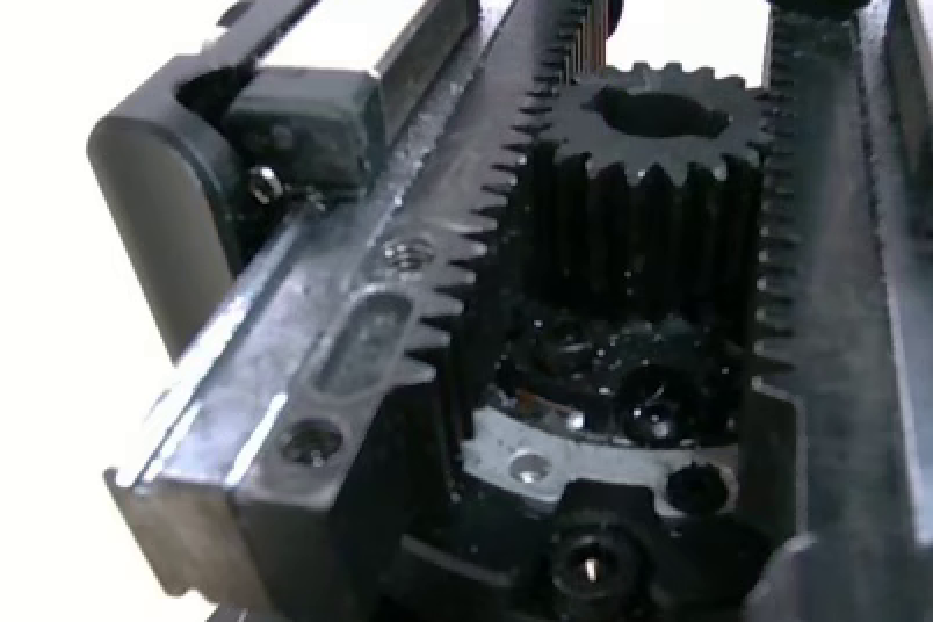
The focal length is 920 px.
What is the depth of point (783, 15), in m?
0.067
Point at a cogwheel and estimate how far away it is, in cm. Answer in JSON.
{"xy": [648, 158], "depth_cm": 6.1}
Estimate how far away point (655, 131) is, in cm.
6.9
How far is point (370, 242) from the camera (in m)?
0.054
